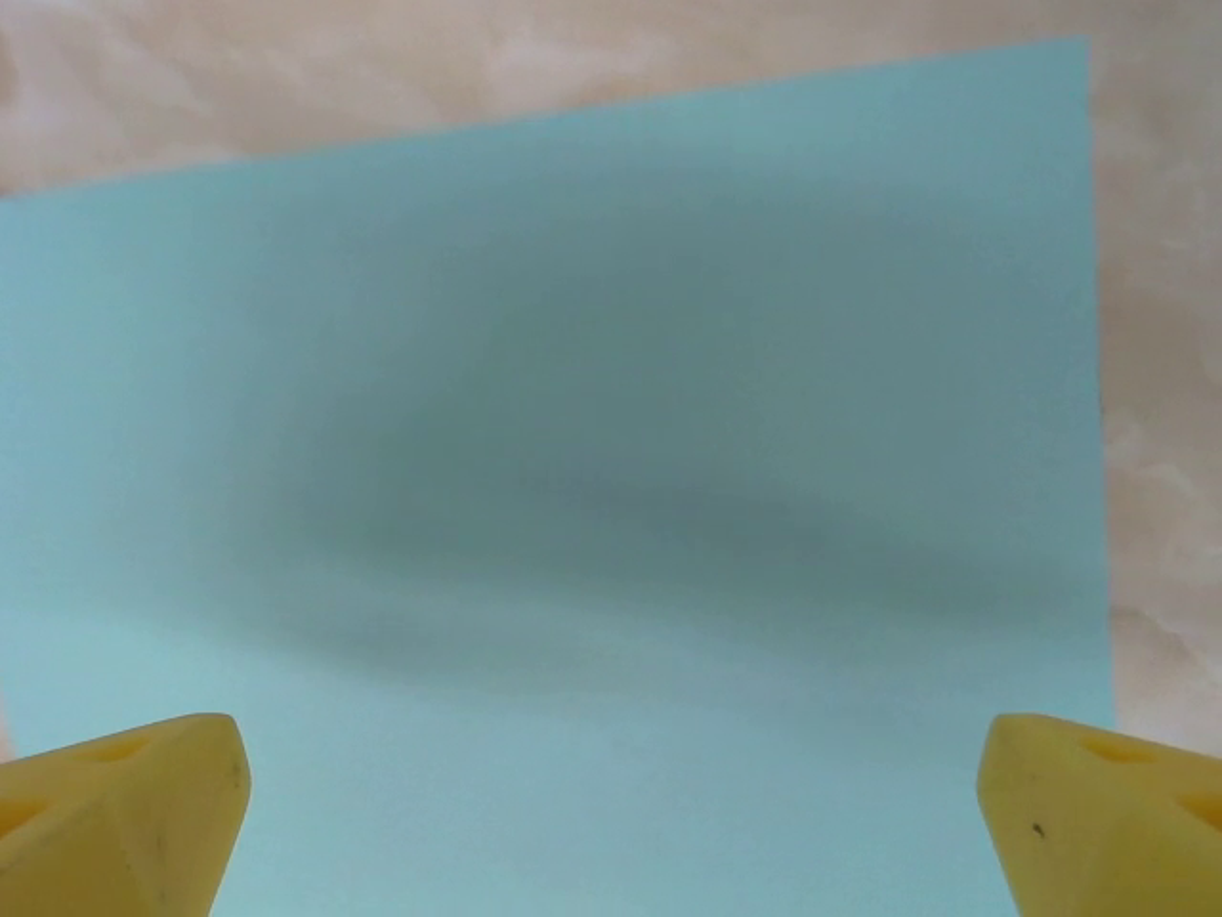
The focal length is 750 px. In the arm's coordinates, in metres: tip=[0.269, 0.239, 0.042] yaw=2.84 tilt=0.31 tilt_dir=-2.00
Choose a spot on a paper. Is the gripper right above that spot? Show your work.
Paper: pixel (573, 478)
Where the gripper would land: (606, 643)
Offset right in the picture ≈ -0.005 m
Offset up in the picture ≈ 0.029 m
Picture right, in the arm's axes = (cos(yaw), sin(yaw)) = (cos(2.84), sin(2.84)) = (-0.955, 0.297)
Picture up, in the arm's axes = (-sin(yaw), cos(yaw)) = (-0.297, -0.955)
Move = offset right · picture right + offset up · picture up = -0.005 · (-0.955, 0.297) + 0.029 · (-0.297, -0.955) = (-0.004, -0.029) m
New position = tip + move = (0.269, 0.239) + (-0.004, -0.029) = (0.265, 0.210) m
Length of the move = √((-0.004)² + (-0.029)²) = 0.029 m
Lined up (within 0.02 m)? 0.029 ≥ 0.02, so no
